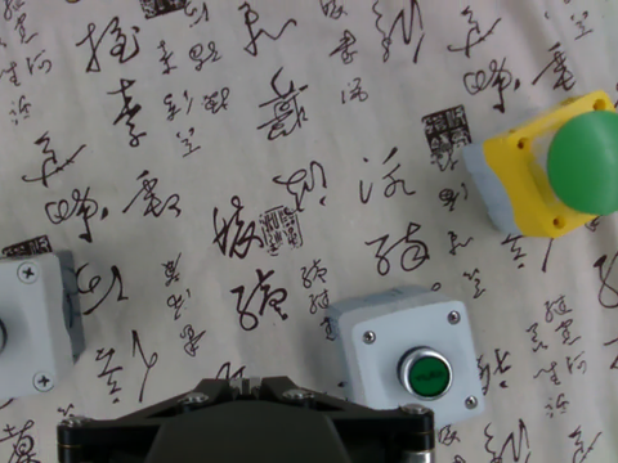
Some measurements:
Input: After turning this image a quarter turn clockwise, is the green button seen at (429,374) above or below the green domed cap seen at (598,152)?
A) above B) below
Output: A
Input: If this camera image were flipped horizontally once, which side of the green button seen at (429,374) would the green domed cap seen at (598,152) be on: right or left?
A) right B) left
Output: B
